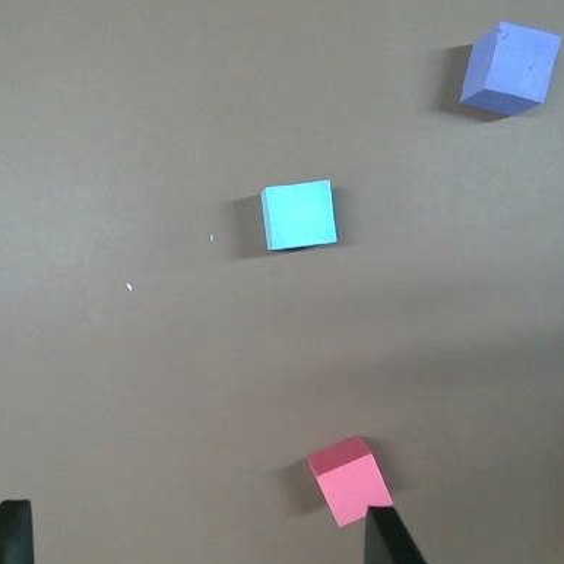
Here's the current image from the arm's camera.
<question>If I stand where the camera is, which way do I move my hand to go from the cyan cube at [298, 215] to the loose lighter purple cube at [510, 67], right or left?
(a) right
(b) left</question>
<answer>(a) right</answer>
<question>With the camera turned upside down around its lens axis, which side of the cyan cube at [298, 215] would the loose lighter purple cube at [510, 67] be on, right or left?
(a) left
(b) right</question>
<answer>(a) left</answer>
